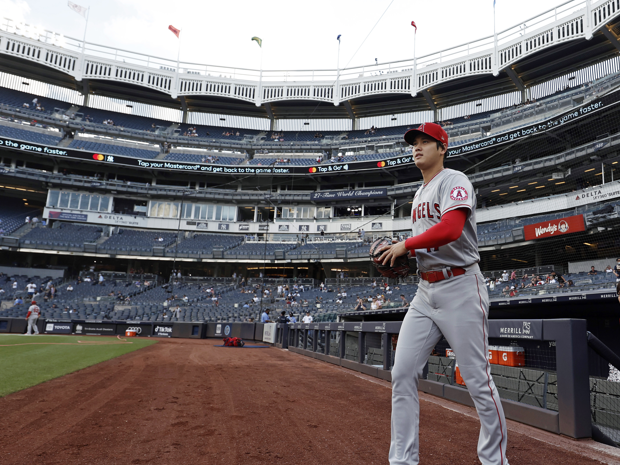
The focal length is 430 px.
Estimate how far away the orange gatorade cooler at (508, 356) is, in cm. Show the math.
Opposite edges: (491, 355), (524, 356)
Actual size ≈ 44.1 cm
Size in the image = √((524 - 491)² + (356 - 355)²) = 33 px
Depth = focal length × actual size / size in the image = 430 × 44.1 / 33 = 574.6 cm
